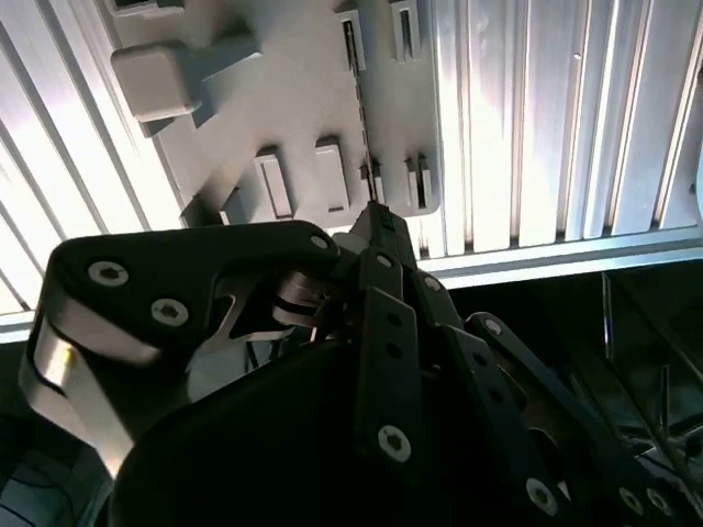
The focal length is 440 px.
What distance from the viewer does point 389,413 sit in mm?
71

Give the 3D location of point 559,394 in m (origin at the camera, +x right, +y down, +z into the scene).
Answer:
(0.050, 0.032, 0.103)

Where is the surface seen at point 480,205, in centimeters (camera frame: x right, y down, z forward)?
(10.9, -4.5, 36.4)

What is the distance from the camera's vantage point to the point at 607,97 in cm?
31.5

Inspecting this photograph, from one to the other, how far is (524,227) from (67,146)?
383 millimetres

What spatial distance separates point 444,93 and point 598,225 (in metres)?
0.179

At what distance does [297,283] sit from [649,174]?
0.353 m

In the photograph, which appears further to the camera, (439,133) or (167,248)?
(439,133)

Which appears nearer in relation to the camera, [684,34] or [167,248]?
[167,248]

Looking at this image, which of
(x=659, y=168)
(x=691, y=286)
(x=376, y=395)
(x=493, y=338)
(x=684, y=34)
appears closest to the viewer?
(x=376, y=395)

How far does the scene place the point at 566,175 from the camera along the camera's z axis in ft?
1.141

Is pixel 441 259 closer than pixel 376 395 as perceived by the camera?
No

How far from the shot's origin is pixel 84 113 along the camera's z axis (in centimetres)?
33.0

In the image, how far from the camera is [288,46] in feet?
0.976

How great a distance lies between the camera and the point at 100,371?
0.072 metres

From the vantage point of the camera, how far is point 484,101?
1.046ft

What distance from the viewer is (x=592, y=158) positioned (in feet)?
1.113

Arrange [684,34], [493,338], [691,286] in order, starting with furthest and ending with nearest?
[691,286] > [684,34] > [493,338]

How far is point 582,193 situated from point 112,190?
392mm

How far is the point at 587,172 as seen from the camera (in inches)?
13.65

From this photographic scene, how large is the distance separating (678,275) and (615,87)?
4.345 ft

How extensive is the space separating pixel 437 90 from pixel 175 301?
11.27 inches

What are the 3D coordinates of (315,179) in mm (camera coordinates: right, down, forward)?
(-27, -64, 347)
